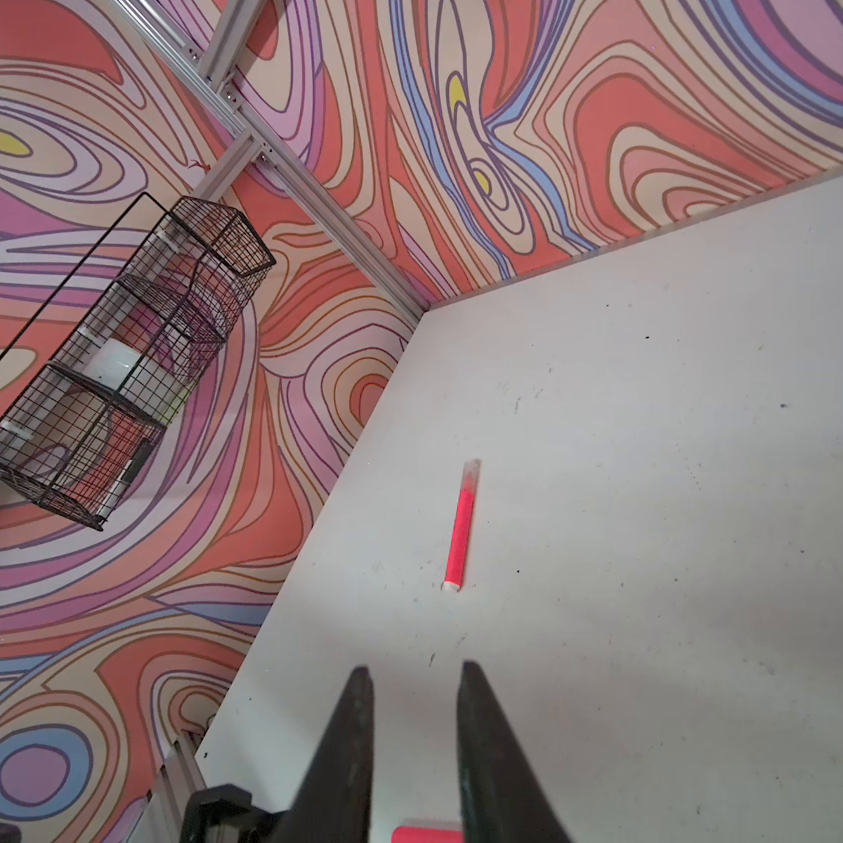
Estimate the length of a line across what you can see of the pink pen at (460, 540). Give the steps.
True size: about 13.7 cm
Opposite edges: (451, 590), (475, 459)
Apparent size = sqrt((475 - 451)^2 + (590 - 459)^2) = 133 px
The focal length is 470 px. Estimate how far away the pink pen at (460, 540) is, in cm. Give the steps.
Distance from the camera = focal length * true size / apparent size = 470 * 13.7 / 133 = 48.4 cm
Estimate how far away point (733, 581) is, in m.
0.292
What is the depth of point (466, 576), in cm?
44.5
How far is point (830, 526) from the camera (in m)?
0.273
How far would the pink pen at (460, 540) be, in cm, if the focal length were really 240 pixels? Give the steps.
Distance from the camera = focal length * true size / apparent size = 240 * 13.7 / 133 = 24.7 cm
